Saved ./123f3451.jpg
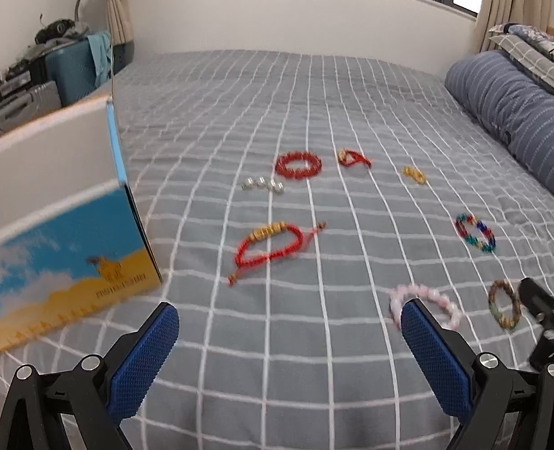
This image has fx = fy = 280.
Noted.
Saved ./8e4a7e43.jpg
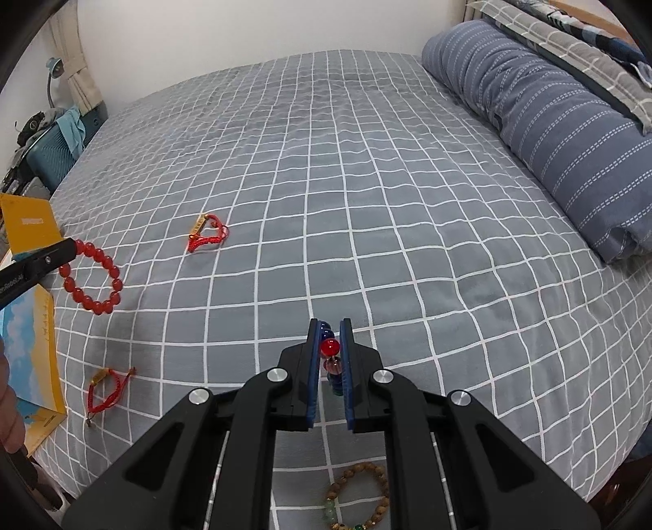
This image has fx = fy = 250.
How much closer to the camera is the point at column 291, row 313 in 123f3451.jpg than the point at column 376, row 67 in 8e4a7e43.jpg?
41.9 centimetres.

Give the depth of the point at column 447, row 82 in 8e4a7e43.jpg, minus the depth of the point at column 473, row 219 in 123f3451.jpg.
23.7 centimetres.

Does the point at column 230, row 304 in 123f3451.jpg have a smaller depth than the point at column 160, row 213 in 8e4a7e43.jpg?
Yes.

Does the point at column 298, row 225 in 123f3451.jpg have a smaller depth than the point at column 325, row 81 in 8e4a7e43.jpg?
Yes.

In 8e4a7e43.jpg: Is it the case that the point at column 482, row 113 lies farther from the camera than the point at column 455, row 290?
Yes.

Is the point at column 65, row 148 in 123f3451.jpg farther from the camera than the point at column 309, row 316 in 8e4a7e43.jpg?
Yes.

